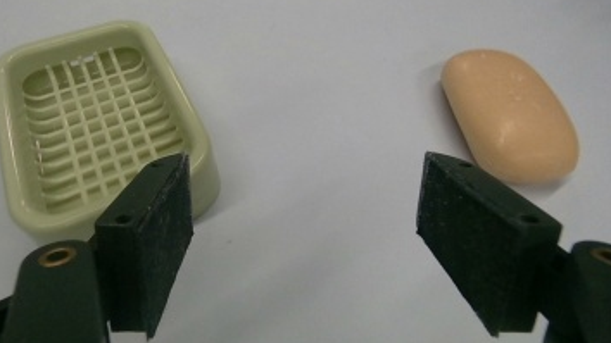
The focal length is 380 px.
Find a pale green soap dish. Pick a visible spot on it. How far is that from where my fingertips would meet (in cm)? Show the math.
Where the fingertips would meet: pixel (297, 181), depth ≈ 11.4 cm
Pale green soap dish: pixel (97, 114), depth ≈ 19.4 cm
Ahead = object depth - fingertip depth = 19.4 - 11.4 = 8.0 cm
Right of the fingertips ≈ -9.7 cm
Down from the fingertips ≈ -3.0 cm
Distance = √(ahead² + right² + down²) = √(8.0² + (-9.7)² + (-3.0)²) = 12.9 cm
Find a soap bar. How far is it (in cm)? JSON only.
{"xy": [516, 126], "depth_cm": 18.6}
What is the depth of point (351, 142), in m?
0.209
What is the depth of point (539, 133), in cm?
18.4
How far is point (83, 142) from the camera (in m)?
0.184
